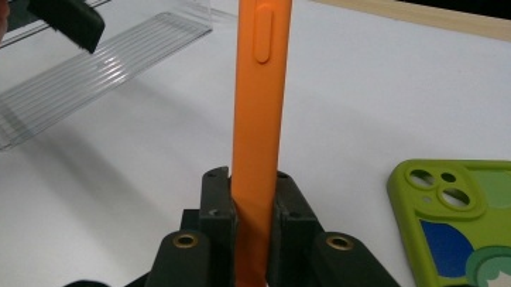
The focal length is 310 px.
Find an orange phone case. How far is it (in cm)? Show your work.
Location: (261, 159)
Edges: (234, 159), (277, 163)
Span in the image = √((277 - 234)² + (163 - 159)²) = 43 px
Actual span ≈ 1.2 cm
Depth = focal length · actual span / span in the image = 310 · 1.2 / 43 = 8.7 cm
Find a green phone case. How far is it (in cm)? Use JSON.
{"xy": [451, 194], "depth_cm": 16.3}
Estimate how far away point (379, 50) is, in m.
0.263
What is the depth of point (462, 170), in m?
0.169
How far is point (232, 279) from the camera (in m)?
0.081
